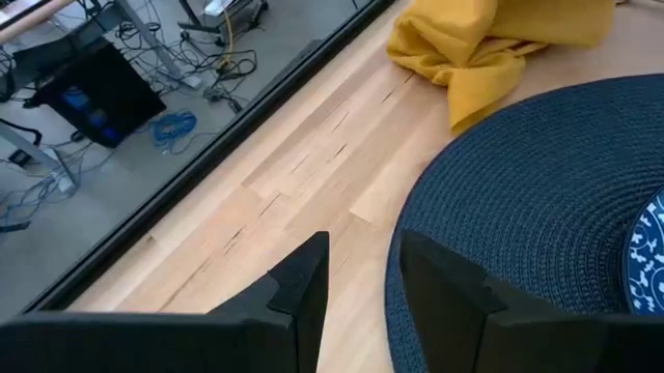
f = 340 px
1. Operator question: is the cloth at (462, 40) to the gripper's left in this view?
no
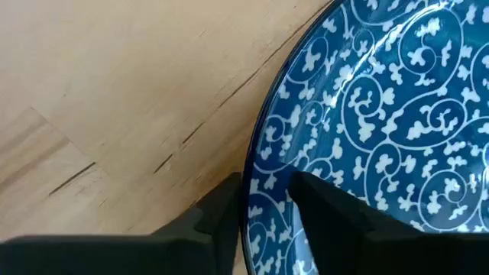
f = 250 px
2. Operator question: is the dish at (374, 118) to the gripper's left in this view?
no
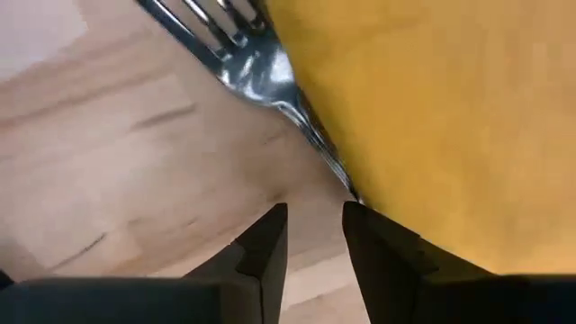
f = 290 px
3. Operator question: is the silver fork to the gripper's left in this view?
yes
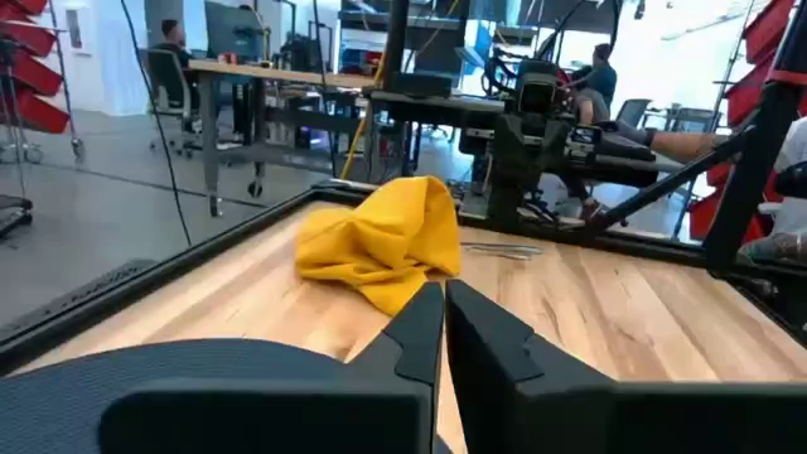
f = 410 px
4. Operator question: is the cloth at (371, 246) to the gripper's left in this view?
yes
